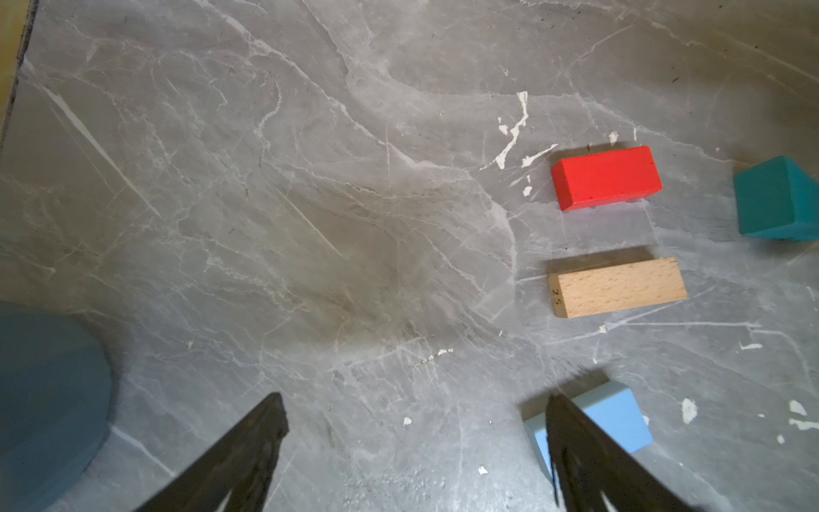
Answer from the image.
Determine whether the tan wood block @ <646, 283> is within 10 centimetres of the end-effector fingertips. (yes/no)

No

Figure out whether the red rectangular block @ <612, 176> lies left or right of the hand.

Right

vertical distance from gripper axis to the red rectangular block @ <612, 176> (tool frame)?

Up: 4.5 centimetres

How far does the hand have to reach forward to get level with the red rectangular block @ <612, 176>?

Around 11.9 centimetres

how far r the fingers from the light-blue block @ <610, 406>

Around 12.7 centimetres

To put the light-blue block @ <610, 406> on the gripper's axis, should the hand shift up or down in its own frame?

Down

